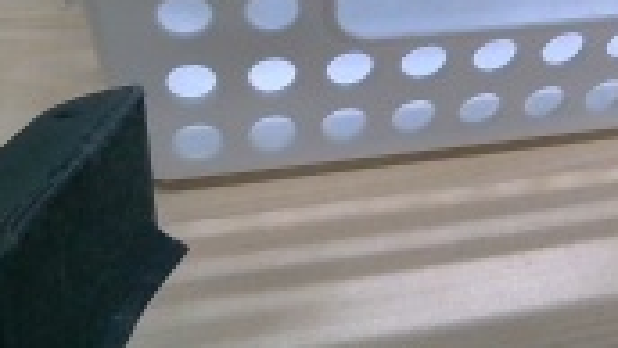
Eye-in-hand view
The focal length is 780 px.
[request] the spot at column 52, row 292 or the spot at column 490, row 77 nearer to camera
[reply] The spot at column 52, row 292.
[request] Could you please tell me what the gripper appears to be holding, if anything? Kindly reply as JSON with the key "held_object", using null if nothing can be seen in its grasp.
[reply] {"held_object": null}
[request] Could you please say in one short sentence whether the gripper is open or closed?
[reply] I can't tell for certain, because only one dark finger-like part is visible at the left edge.
[request] Ranking the spot at column 609, row 19 and the spot at column 52, row 127 by distance from the camera, which comes out farther?
[reply] The spot at column 609, row 19 is deeper.
[request] Can you tell me which is farther away, the spot at column 188, row 166 or the spot at column 66, row 66?
[reply] The spot at column 66, row 66 is more distant.
[request] Need depth of the white perforated plastic basket at column 220, row 48 from the camera. In cm, please. No need to be exact.
[reply] 13 cm or so.
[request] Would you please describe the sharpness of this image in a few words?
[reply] Somewhat blurry and low-resolution
